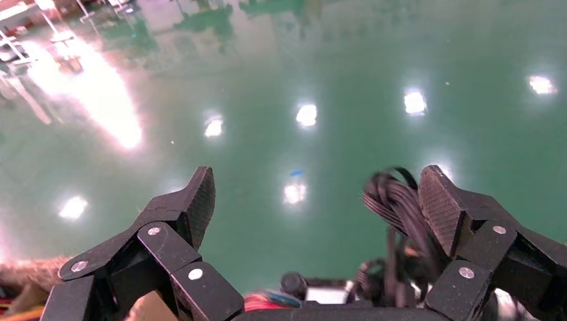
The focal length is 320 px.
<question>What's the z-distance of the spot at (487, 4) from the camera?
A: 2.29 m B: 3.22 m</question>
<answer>B</answer>
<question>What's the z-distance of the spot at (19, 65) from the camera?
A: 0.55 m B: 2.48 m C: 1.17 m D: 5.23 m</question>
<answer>D</answer>
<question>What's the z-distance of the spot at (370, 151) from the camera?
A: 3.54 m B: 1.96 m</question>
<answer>B</answer>
